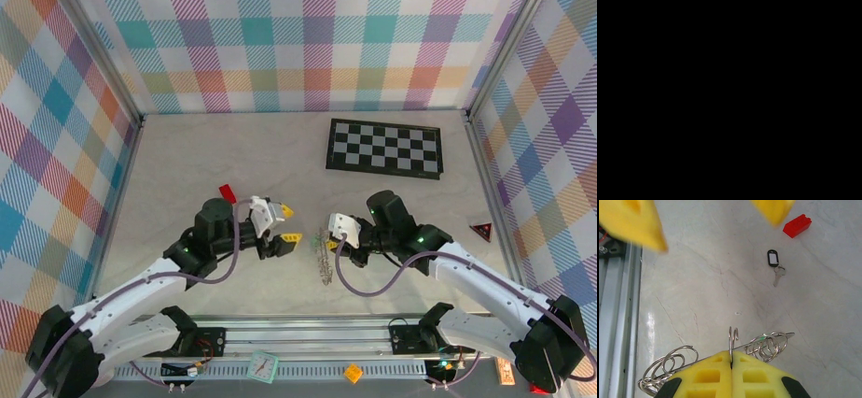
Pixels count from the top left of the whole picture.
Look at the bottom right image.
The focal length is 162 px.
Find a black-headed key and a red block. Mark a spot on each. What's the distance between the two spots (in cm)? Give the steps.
Black-headed key: at (775, 262), depth ≈ 33.6 cm
Red block: at (797, 225), depth ≈ 37.0 cm
Gap across the image ≈ 11.0 cm
Depth gap = 37.0 - 33.6 = 3.4 cm
Total distance = √(gap across the image² + depth gap²) = √(11.0² + 3.4²) = 11.5 cm
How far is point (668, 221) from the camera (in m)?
0.376
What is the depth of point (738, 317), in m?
0.278
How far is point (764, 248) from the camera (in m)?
0.358
